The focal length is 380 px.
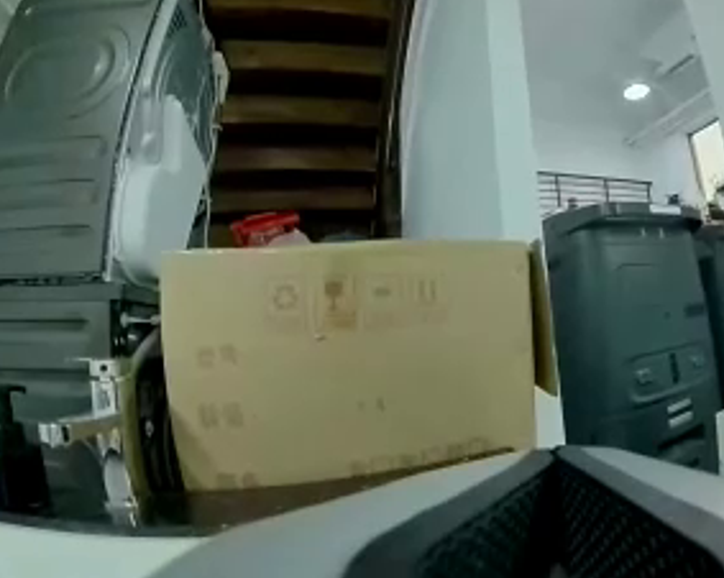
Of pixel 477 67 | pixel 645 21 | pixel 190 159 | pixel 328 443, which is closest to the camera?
pixel 328 443

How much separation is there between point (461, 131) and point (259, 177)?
58.73 inches

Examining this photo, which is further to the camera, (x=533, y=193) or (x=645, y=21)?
(x=645, y=21)

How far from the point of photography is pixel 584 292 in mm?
871

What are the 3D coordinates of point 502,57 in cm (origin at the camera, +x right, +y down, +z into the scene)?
(29.3, -56.0, 79.9)

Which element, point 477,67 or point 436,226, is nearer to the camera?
point 477,67

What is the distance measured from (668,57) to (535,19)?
7.428 ft

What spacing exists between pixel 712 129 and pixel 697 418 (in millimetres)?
6938

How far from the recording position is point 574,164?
5.994m

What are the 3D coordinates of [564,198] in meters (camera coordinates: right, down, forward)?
(3.348, -1.593, 5.889)

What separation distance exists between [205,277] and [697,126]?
7798 mm

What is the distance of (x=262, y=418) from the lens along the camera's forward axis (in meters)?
0.515

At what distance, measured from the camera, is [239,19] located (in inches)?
62.89

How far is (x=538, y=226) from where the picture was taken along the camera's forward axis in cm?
74.6

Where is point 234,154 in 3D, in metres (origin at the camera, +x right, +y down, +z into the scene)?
(-0.702, -0.682, 2.125)

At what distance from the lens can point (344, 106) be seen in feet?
6.305

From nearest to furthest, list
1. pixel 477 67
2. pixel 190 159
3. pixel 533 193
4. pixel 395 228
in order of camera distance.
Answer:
1. pixel 533 193
2. pixel 477 67
3. pixel 190 159
4. pixel 395 228

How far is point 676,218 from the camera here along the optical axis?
0.820 metres

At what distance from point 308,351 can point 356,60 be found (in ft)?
5.362

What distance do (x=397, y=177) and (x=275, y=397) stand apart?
6.780ft

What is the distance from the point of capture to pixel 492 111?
79.2 cm

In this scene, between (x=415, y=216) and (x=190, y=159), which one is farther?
(x=415, y=216)

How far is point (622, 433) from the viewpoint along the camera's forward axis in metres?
0.777
